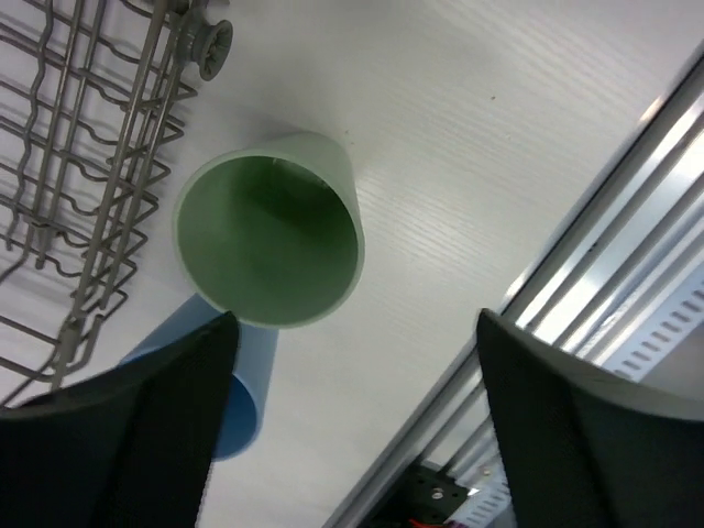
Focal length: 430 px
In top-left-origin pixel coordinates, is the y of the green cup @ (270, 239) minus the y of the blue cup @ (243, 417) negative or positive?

negative

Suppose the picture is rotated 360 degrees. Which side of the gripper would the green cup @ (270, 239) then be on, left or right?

left

